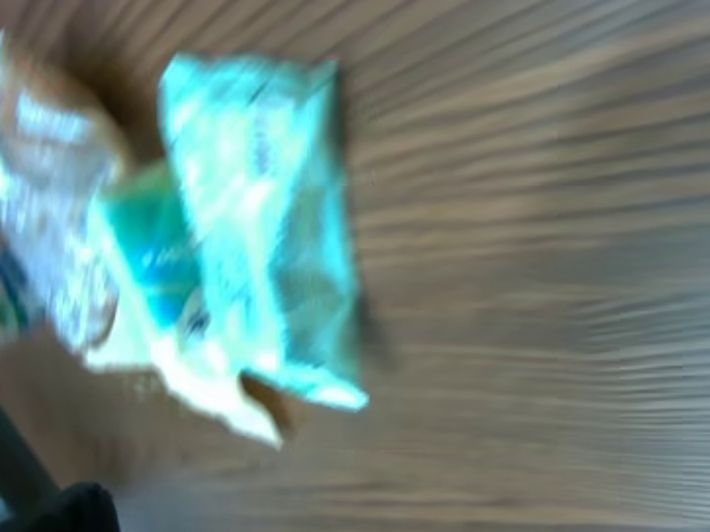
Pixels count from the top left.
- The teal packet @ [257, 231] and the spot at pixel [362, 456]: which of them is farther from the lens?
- Between the teal packet @ [257, 231] and the spot at pixel [362, 456], the more distant from the lens is the spot at pixel [362, 456].
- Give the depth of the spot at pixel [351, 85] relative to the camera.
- The spot at pixel [351, 85] sits 21.1 centimetres from the camera.
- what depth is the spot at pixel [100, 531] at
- Measured from the camera, the spot at pixel [100, 531] is 9.4 centimetres away.
